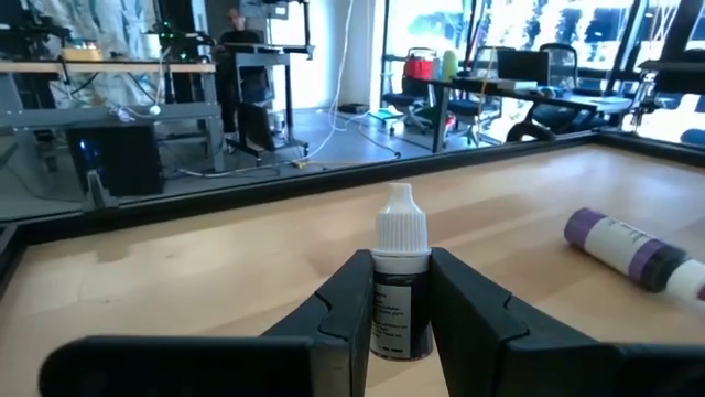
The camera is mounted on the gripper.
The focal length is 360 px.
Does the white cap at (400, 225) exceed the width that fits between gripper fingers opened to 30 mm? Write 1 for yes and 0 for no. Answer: 0
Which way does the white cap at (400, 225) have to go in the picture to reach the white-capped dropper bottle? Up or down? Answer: Down
